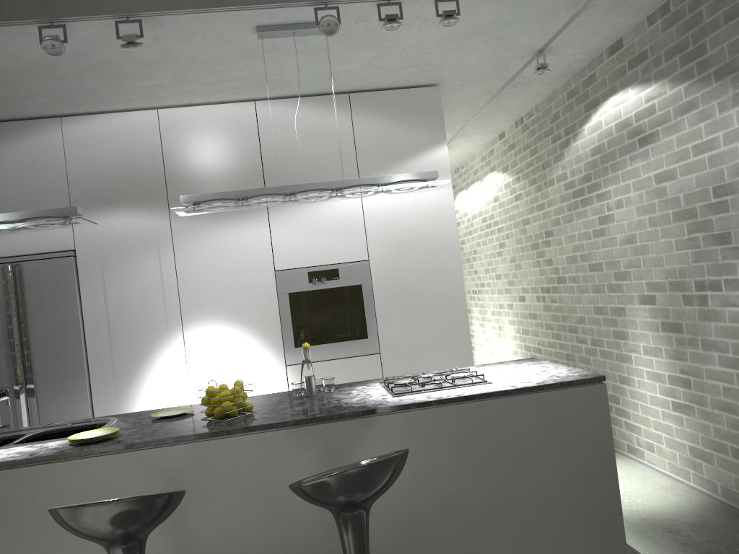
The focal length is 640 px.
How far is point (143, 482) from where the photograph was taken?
8.91ft

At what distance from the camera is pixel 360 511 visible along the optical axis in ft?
7.50

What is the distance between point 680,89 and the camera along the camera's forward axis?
376 cm

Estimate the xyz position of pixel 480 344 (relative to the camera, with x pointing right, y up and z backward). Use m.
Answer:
(1.49, -0.90, -8.58)

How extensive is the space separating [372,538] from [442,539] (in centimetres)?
32

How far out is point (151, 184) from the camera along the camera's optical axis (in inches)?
181

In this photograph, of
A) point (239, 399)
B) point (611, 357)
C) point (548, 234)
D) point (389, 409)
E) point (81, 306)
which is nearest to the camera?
point (389, 409)

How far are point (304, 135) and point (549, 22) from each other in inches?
73.2

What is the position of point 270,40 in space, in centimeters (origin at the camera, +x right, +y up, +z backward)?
(-57, 137, -370)

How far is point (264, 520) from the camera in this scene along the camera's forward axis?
109 inches

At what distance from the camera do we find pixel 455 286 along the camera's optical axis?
4.84 meters

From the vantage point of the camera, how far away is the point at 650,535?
3.47 meters

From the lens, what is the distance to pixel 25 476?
2.66 metres

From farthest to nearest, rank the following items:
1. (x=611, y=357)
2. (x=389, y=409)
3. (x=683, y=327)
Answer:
(x=611, y=357)
(x=683, y=327)
(x=389, y=409)

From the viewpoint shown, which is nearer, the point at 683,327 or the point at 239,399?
the point at 239,399

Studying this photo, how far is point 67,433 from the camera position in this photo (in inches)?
132

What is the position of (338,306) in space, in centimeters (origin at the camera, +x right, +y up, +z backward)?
(-23, -22, -473)

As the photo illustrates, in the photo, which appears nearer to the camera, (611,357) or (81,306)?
(81,306)

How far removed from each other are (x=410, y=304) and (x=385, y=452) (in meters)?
2.05

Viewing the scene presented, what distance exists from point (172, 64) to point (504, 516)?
10.3 feet

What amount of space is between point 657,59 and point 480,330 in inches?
197

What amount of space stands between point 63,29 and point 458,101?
324 cm

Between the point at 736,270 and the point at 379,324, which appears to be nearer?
the point at 736,270
